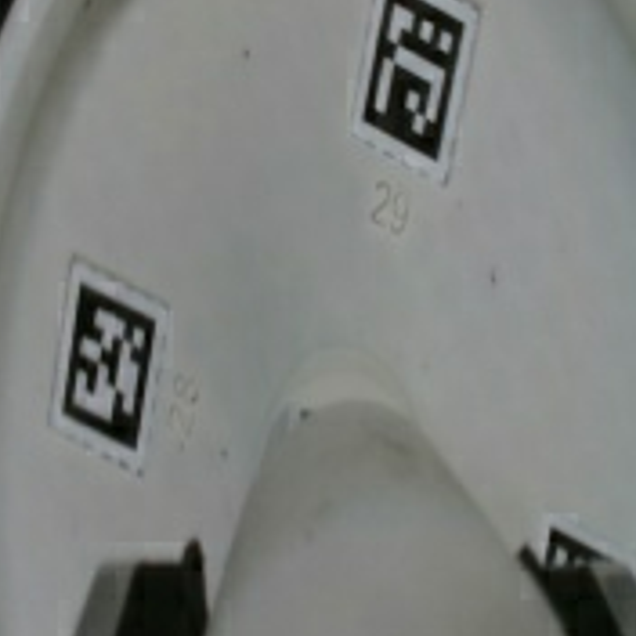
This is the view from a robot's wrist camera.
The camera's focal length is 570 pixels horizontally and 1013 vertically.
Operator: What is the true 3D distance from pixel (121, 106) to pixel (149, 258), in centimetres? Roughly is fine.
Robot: As the crow flies, pixel (121, 106) to pixel (149, 258) is 2 cm.
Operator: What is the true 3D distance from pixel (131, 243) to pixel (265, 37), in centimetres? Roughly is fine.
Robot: As the crow flies, pixel (131, 243) to pixel (265, 37) is 5 cm.
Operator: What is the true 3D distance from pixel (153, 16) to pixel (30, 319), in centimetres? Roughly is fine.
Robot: As the crow flies, pixel (153, 16) to pixel (30, 319) is 5 cm.
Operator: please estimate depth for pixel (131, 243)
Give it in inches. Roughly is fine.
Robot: The estimated depth of pixel (131, 243) from the camera is 6 in.
